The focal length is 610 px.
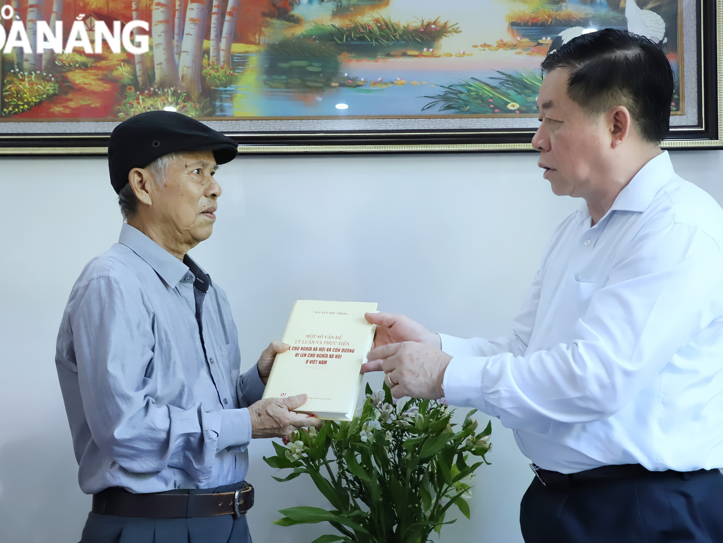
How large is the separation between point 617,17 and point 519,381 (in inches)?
58.3

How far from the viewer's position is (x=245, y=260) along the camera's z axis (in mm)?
2106

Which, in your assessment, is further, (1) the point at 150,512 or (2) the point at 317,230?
(2) the point at 317,230

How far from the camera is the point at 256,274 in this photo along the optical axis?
6.89ft

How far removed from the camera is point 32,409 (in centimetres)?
212

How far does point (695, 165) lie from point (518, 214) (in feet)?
1.97

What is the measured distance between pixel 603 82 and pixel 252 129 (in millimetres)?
1233

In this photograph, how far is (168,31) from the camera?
213 cm

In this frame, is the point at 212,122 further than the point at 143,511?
Yes

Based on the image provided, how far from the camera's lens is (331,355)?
1.40m

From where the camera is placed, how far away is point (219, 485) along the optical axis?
1.32 m

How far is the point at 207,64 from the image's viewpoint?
2117 mm

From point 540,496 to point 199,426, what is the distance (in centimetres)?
72

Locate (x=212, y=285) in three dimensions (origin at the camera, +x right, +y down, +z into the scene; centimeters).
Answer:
(-39, 4, 159)

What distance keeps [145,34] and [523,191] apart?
1421 mm

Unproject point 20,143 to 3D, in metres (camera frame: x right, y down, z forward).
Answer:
(-1.19, -0.45, 2.14)

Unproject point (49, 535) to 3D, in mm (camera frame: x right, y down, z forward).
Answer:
(-1064, 899, 2091)

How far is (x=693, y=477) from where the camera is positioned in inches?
44.4

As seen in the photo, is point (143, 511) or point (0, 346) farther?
point (0, 346)

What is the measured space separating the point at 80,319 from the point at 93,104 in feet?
4.03

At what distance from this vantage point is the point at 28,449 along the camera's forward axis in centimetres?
212
